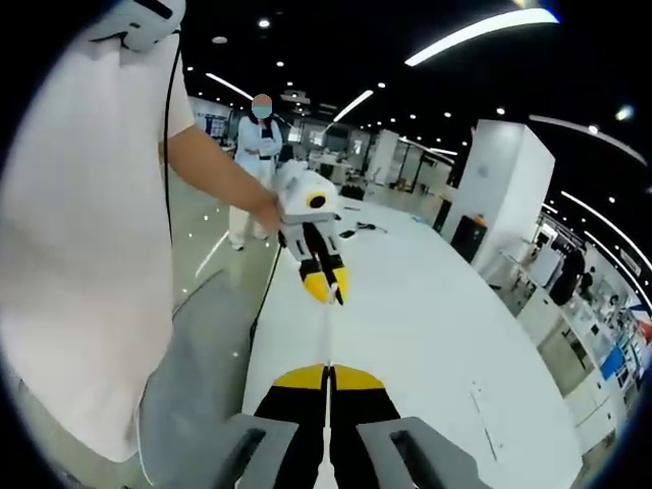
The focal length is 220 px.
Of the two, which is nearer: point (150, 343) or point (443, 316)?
point (150, 343)

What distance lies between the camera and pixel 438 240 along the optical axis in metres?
1.464

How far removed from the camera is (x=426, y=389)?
1.382ft

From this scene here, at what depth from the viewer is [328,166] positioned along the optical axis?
211.13 inches

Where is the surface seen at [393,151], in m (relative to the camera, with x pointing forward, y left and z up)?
(5.841, -2.087, 3.455)

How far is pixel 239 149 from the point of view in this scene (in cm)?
163.0

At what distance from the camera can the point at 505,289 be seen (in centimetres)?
243.0

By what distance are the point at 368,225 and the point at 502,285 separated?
2845 millimetres

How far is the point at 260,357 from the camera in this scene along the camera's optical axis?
0.422m

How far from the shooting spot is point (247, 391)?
34.3 cm

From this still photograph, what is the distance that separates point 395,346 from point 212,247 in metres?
2.385

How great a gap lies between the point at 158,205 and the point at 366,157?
6962 millimetres

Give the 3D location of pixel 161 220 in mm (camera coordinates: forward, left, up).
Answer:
(209, 209, 52)

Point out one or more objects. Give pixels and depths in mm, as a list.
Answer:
- strip [328, 332]: 531 mm

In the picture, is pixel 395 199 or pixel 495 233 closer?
pixel 495 233

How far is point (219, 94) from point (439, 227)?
700.8cm

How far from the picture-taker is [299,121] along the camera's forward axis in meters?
5.663

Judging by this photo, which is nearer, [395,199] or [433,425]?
[433,425]
